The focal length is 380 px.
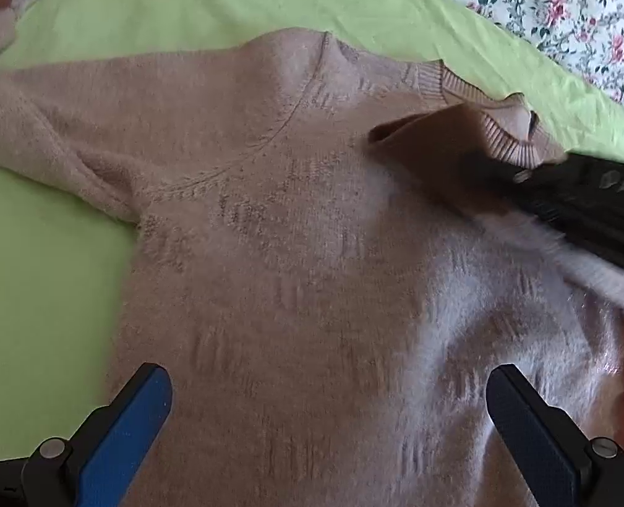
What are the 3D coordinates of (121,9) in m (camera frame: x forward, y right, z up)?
(0.256, -0.172, 0.216)

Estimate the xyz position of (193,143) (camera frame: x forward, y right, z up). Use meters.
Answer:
(0.210, -0.070, 0.065)

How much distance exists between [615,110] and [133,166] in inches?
24.58

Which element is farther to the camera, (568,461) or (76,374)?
(76,374)

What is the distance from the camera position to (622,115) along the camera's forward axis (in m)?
0.418

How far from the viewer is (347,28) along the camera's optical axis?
12.30 inches

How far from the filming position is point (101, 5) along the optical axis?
254 millimetres

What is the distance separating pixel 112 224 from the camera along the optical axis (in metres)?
0.169

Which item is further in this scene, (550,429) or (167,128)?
(167,128)

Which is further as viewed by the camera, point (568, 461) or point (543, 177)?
point (543, 177)

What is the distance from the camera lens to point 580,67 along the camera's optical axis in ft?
1.351

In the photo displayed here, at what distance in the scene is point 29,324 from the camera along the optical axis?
130mm

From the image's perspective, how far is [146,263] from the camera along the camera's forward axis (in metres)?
0.162

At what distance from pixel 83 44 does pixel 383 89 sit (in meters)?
0.253

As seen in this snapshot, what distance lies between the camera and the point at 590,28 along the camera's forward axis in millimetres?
370

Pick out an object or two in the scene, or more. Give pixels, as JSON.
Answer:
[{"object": "cuff", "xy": [430, 144]}, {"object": "beige knit sweater", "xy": [311, 274]}]

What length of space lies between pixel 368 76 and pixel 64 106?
0.783 feet
